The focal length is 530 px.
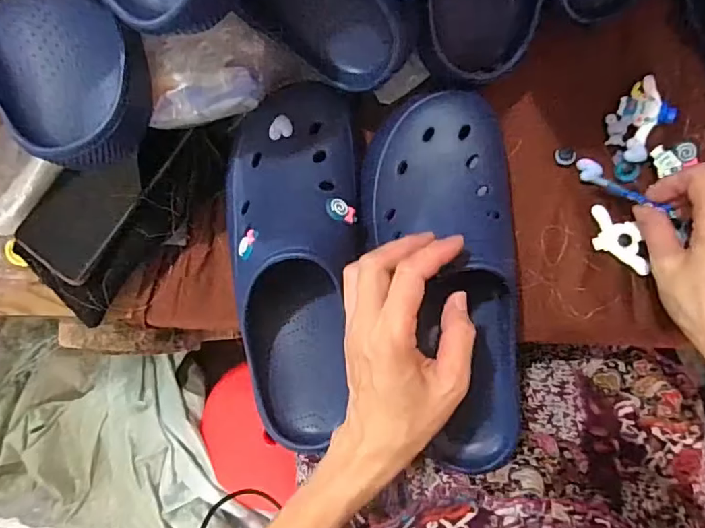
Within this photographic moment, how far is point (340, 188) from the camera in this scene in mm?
403

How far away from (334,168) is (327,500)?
9.19 inches

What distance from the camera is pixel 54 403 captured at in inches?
39.87

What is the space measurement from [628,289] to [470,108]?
0.635 feet

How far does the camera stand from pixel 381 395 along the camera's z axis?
30.5 centimetres

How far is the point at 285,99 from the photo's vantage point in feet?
1.38

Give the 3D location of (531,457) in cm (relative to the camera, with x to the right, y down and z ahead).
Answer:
(14.7, 15.9, 43.6)

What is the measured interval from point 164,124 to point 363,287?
189 mm

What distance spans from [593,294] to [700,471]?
0.24 meters

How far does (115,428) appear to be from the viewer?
958mm

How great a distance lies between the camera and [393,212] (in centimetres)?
40.5

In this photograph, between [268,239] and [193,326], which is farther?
[193,326]

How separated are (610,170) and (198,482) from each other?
810 millimetres

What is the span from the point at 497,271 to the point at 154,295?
308 mm

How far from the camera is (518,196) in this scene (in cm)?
44.9

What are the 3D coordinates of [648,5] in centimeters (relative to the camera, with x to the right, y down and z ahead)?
(24.6, -21.5, 44.0)

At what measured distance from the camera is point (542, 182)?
443 millimetres

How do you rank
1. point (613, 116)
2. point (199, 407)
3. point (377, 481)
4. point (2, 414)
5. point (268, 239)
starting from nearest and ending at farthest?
point (377, 481)
point (268, 239)
point (613, 116)
point (199, 407)
point (2, 414)

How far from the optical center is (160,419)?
902 mm

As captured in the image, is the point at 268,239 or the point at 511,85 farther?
the point at 511,85

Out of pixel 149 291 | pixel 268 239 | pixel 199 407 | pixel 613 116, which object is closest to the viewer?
pixel 268 239

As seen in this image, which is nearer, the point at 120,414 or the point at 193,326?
the point at 193,326

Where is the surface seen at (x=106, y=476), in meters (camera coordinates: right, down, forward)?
(-0.456, 0.395, 0.983)
